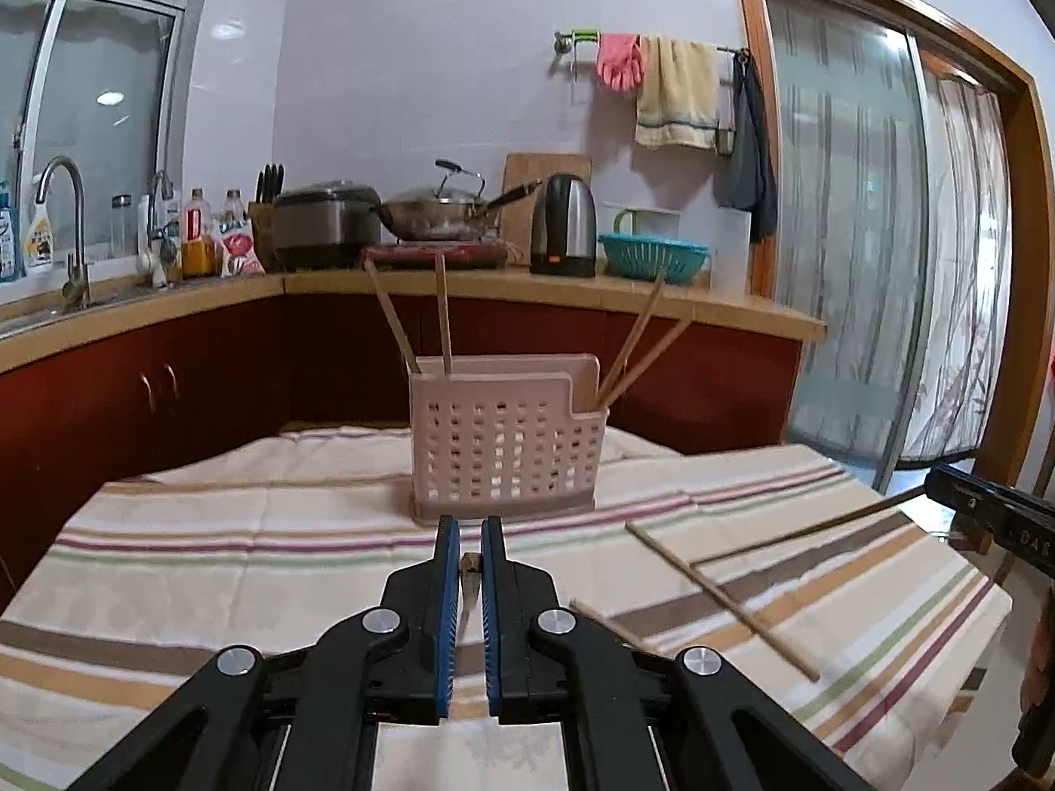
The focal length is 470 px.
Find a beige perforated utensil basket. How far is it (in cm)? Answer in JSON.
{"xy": [509, 431], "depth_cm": 40.1}
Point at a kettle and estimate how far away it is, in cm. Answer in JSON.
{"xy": [560, 244], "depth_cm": 90.7}
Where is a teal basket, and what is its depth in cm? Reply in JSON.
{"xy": [635, 257], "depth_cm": 99.9}
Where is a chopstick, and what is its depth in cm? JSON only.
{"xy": [694, 574], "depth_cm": 35.0}
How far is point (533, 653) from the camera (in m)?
0.07
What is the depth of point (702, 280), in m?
1.08
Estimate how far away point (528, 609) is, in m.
0.08
